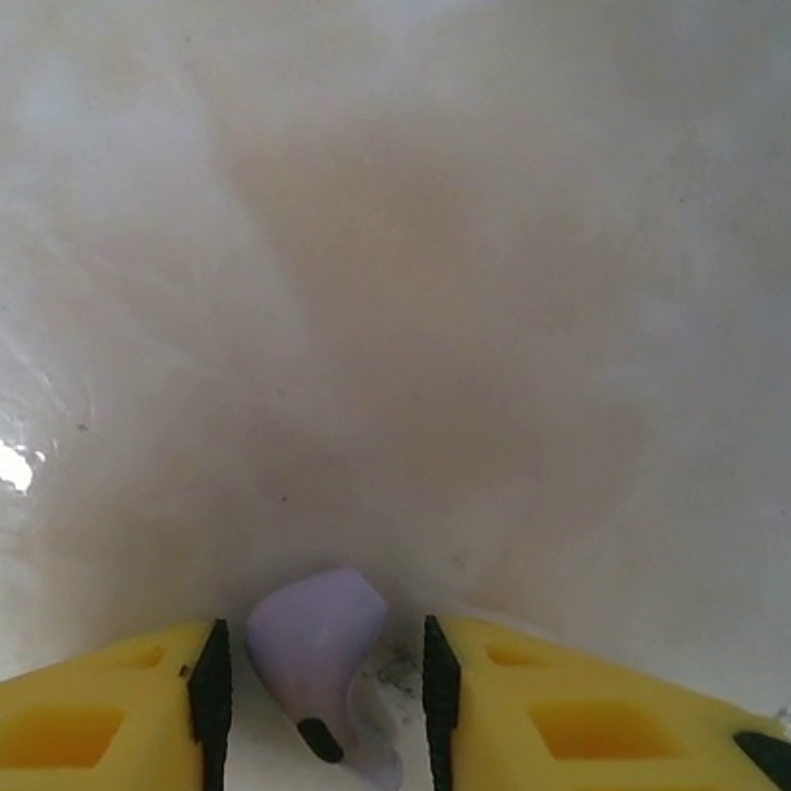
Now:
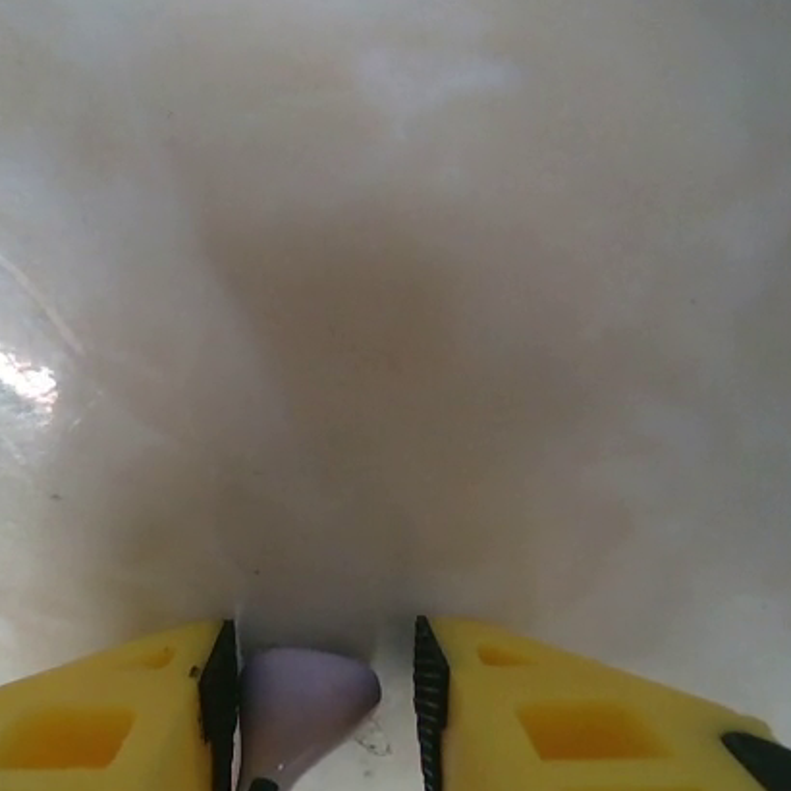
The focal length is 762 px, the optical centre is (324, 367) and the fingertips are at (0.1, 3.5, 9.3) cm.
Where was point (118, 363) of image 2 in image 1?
[142, 283]
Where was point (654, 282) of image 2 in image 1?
[643, 184]
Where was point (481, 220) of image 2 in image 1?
[480, 126]
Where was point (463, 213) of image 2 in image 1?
[463, 118]
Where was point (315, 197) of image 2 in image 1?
[325, 109]
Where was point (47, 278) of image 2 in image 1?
[74, 201]
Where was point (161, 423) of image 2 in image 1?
[186, 344]
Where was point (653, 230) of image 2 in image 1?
[636, 133]
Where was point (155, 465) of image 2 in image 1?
[180, 390]
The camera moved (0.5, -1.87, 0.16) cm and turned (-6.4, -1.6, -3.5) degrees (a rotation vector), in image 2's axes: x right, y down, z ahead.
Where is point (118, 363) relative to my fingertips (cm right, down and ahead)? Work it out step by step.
Match in image 1: (142, 283)
Lens distortion: small
With the camera's turn undone = (142, 283) rotated by (6.4, 1.6, 3.5) degrees = (169, 186)
Parallax in y = 186 - 363 = -177 px
Pixels from centre = 186 - 367 = -181 px
Depth = (focal length · move down - pixels from centre · move ahead) / parallax = (762 · (-1.87) - (-181) · 0.16) / (-177) = (-1424.94 - (-28.96)) / (-177) = -1395.98 / (-177) = 7.9 cm
Right of the camera = (x - centre x) · depth / focal length = (118 - 324) · 7.9 / 762 = -2.1 cm
Down from the camera = (y - centre y) · depth / focal length = (363 - 367) · 7.9 / 762 = 0.0 cm
From the fingertips = (right, down, depth) - fingertips = (-2.1, 0.0, 7.9) - (0.1, 3.5, 9.3) = (-2.2, -3.5, -1.4) cm
Between the fingers? no
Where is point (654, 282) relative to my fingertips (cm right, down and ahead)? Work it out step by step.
Match in image 1: (643, 184)
Lens distortion: small
With the camera's turn undone = (643, 184) rotated by (6.4, 1.6, 3.5) degrees = (693, 110)
Parallax in y = 110 - 282 = -172 px
Pixels from centre = 110 - 367 = -257 px
Depth = (focal length · move down - pixels from centre · move ahead) / parallax = (762 · (-1.87) - (-257) · 0.16) / (-172) = (-1424.94 - (-41.12)) / (-172) = -1383.82 / (-172) = 8.0 cm
Right of the camera = (x - centre x) · depth / focal length = (654 - 324) · 8.0 / 762 = 3.5 cm
Down from the camera = (y - centre y) · depth / focal length = (282 - 367) · 8.0 / 762 = -0.9 cm
From the fingertips = (right, down, depth) - fingertips = (3.5, -0.9, 8.0) - (0.1, 3.5, 9.3) = (3.4, -4.4, -1.3) cm
Between the fingers? no
